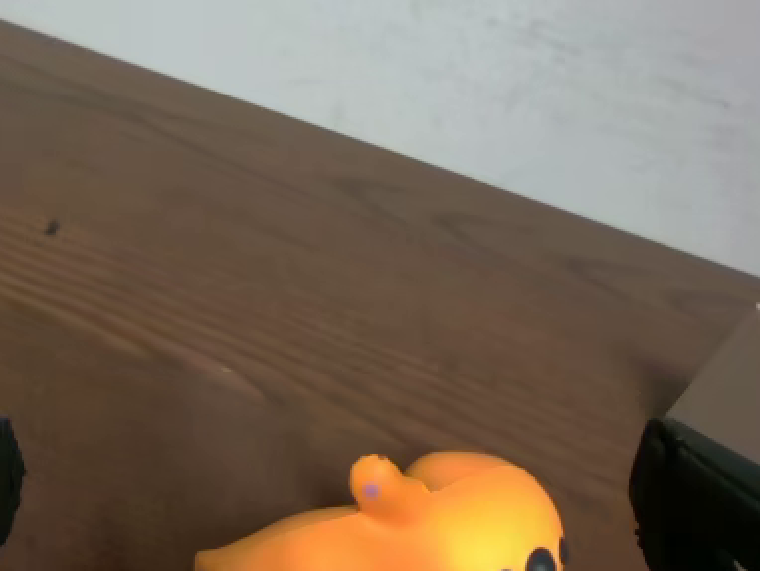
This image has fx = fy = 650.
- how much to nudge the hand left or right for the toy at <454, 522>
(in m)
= 0.047 right
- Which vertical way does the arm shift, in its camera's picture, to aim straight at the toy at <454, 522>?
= down
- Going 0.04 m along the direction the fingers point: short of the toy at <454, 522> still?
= Yes
